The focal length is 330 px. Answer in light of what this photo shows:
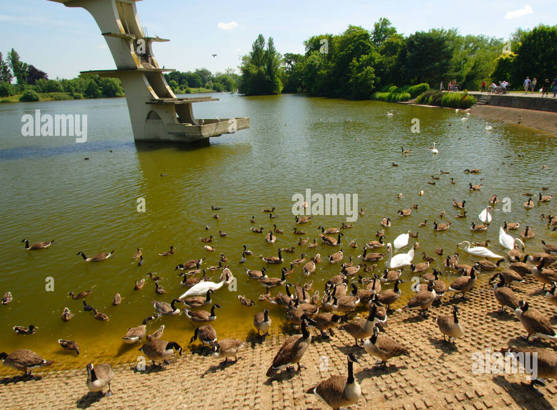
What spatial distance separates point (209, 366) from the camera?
10458 millimetres

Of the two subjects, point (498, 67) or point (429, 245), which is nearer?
point (429, 245)

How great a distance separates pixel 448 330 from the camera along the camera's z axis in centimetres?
900

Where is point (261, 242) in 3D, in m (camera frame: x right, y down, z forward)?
(-0.85, 2.16, 18.94)

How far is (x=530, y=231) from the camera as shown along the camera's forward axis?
16.2 m

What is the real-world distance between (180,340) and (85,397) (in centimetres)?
318

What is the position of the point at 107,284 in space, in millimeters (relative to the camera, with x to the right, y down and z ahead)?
(-7690, 3752, 16244)

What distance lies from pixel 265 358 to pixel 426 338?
5.18m

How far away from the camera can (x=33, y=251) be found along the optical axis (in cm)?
2040

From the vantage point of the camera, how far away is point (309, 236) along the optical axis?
749 inches

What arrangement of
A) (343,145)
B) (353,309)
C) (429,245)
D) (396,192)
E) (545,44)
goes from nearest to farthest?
(353,309)
(429,245)
(396,192)
(343,145)
(545,44)

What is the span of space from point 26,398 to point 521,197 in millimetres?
27675

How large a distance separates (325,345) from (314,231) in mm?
9629

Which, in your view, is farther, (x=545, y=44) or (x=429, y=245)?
(x=545, y=44)

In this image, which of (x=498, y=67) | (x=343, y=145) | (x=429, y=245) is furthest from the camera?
(x=498, y=67)

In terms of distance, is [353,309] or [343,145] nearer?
[353,309]

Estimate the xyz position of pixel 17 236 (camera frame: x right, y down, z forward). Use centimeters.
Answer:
(-1554, 208, 2254)

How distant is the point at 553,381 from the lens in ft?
22.6

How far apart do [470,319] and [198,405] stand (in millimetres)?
8866

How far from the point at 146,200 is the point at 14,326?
47.5 ft

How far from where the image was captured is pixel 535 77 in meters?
60.4

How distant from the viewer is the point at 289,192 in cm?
2646

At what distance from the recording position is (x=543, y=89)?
50045mm
